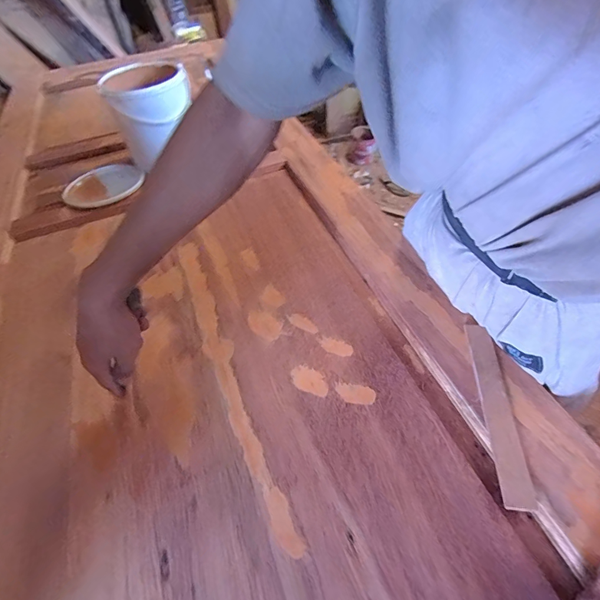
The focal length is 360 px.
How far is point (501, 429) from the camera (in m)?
0.445
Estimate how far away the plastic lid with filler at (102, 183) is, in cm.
84.6
